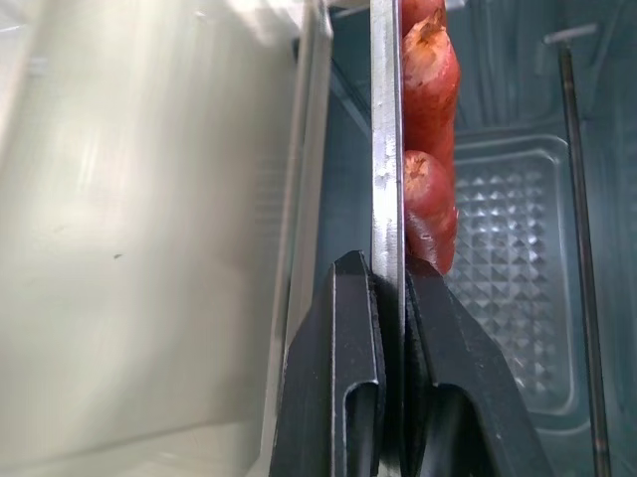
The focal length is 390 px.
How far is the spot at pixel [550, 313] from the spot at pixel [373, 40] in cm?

33

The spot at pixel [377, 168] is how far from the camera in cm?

9

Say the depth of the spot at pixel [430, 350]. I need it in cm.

6

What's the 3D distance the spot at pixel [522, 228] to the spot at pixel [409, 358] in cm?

35

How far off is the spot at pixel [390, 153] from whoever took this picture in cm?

9

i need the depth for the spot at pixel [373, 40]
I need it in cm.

10

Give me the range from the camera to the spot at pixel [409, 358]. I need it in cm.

7

